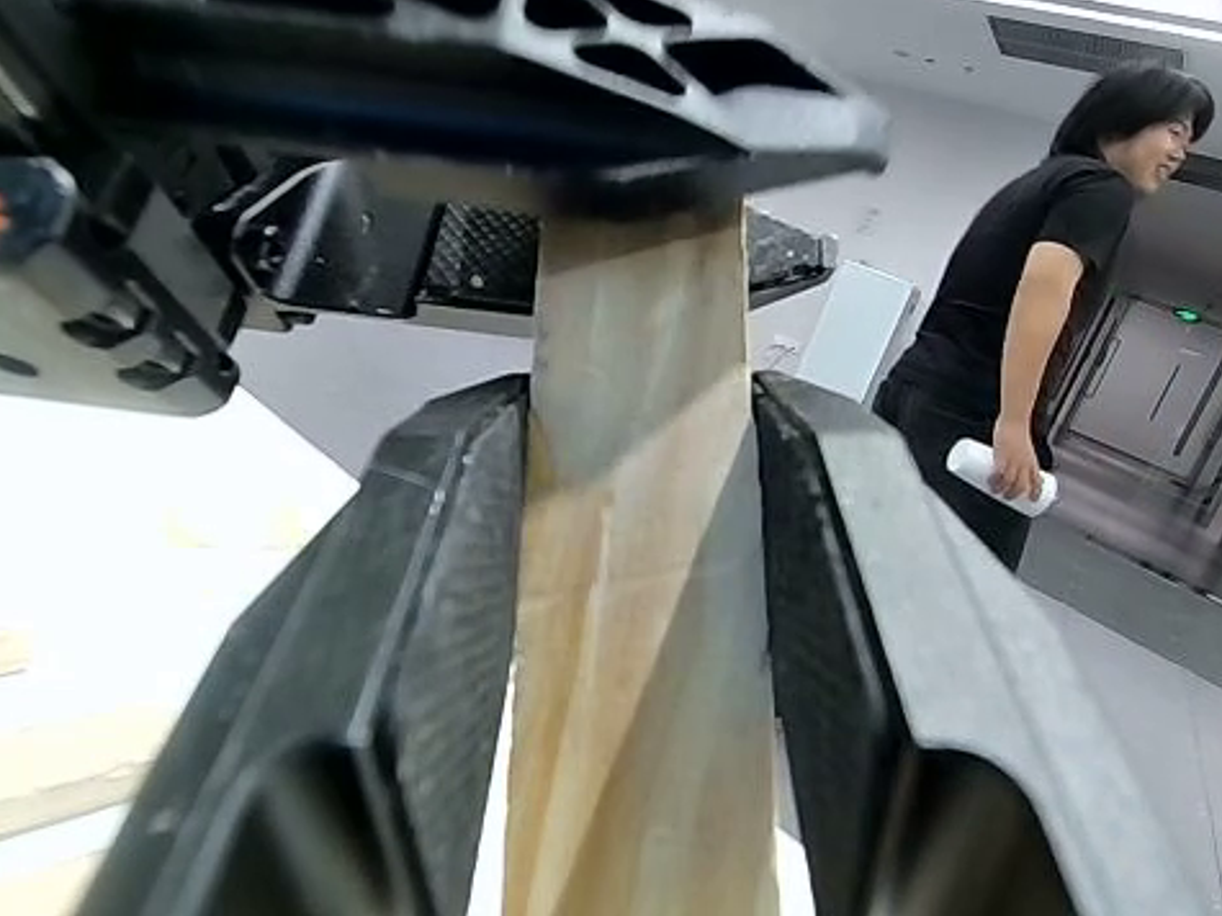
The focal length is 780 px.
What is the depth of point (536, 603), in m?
0.091
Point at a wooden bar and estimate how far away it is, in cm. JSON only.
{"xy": [631, 536], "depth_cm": 9.2}
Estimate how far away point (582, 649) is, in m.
0.089
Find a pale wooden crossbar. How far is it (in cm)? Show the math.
Pixel: (631, 690)
Edge pixels: (523, 558), (757, 558)
Size in pixels = 757 - 523 = 234 px
Actual size ≈ 2.7 cm
Depth = focal length × actual size / size in pixels = 780 × 2.7 / 234 = 9.0 cm
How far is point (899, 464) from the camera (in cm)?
7.5
